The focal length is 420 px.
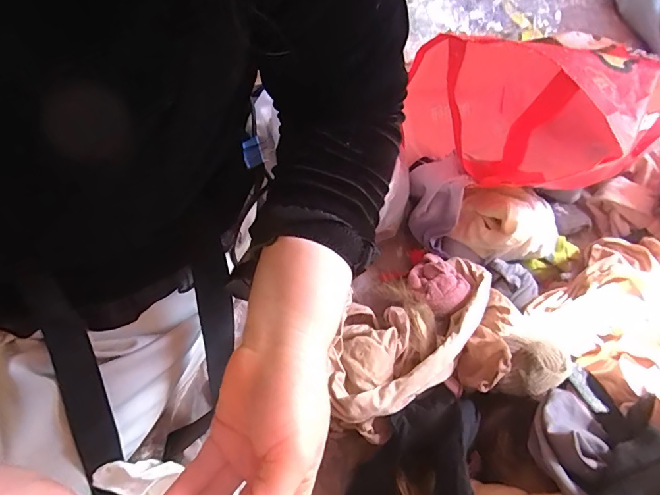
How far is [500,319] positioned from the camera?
422 millimetres

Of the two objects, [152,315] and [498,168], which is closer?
[152,315]

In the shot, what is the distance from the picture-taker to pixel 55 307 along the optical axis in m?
0.325

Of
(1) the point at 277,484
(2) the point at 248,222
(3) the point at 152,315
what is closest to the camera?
(1) the point at 277,484

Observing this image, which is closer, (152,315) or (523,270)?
(152,315)

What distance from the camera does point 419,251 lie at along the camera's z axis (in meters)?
0.525

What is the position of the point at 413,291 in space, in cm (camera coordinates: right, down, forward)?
(9.1, 4.8, 45.4)

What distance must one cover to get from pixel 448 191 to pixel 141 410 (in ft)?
1.240

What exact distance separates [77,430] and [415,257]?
1.284ft

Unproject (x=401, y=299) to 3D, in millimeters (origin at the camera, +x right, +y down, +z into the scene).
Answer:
(78, 57, 458)

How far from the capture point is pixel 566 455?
0.974 feet

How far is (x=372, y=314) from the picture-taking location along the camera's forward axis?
454 millimetres

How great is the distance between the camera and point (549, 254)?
20.35 inches

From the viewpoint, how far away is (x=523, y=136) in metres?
0.431

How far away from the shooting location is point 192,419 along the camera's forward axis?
1.475 feet

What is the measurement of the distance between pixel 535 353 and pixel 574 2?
88.0 centimetres

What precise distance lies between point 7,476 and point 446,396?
31.4cm

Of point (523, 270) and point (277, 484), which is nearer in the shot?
point (277, 484)

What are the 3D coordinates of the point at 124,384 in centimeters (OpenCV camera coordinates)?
(-17.7, 11.9, 36.1)

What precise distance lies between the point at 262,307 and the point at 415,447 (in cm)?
19.5

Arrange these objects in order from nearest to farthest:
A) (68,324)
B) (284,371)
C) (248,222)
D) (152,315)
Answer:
(284,371), (68,324), (152,315), (248,222)

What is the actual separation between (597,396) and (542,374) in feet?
0.199

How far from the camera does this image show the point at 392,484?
34.7cm
